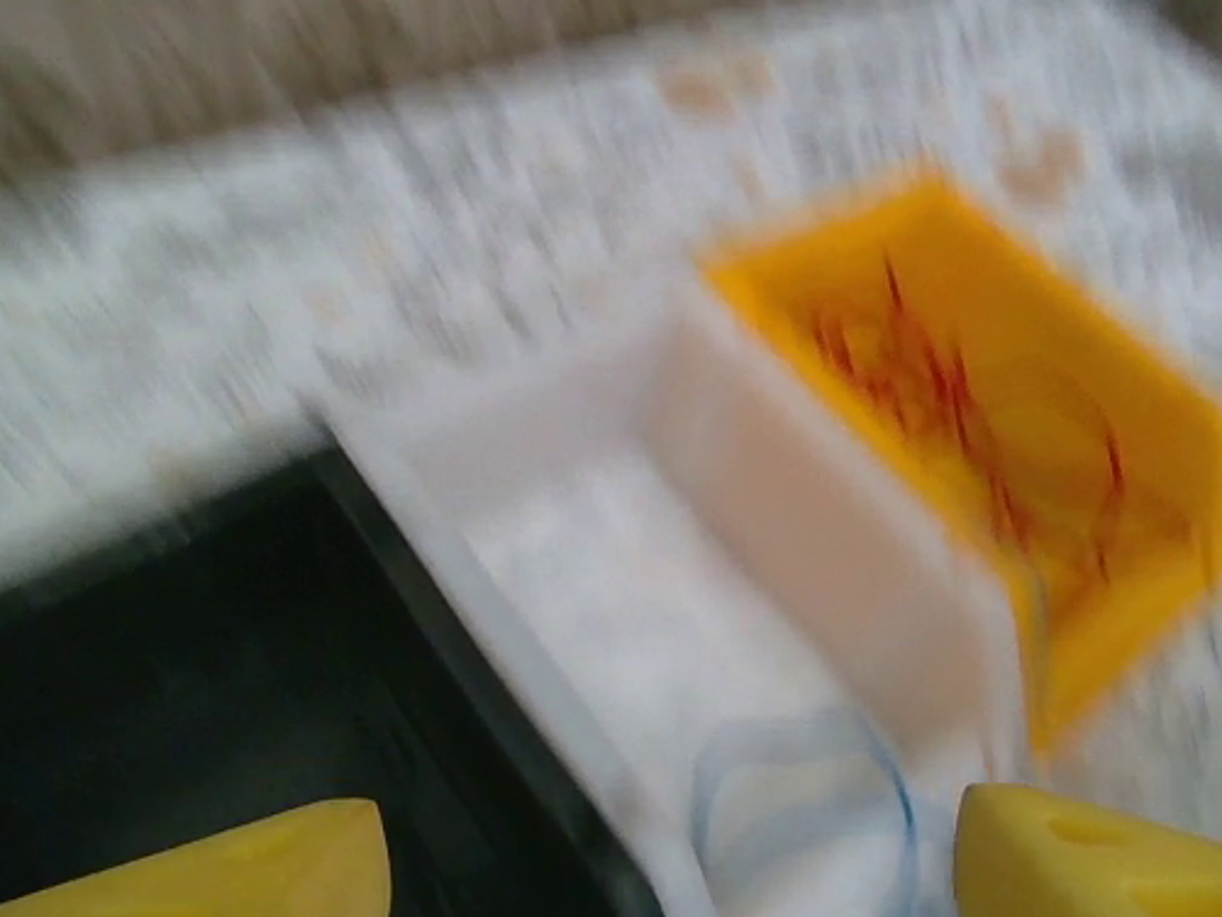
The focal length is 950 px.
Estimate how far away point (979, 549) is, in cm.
25.4
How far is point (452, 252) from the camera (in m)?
0.394
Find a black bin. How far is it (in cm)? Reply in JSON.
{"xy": [179, 686], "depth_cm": 27.2}
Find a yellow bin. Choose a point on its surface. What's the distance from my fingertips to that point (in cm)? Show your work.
Where the fingertips would meet: at (668, 839), depth ≈ 9.4 cm
Yellow bin: at (1142, 540), depth ≈ 33.7 cm
Ahead = object depth - fingertip depth = 33.7 - 9.4 = 24.3 cm
Right of the fingertips ≈ 17.4 cm
Down from the fingertips ≈ -1.7 cm
Total distance = √(ahead² + right² + down²) = √(24.3² + 17.4² + (-1.7)²) = 29.9 cm
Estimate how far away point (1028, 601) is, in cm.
25.2
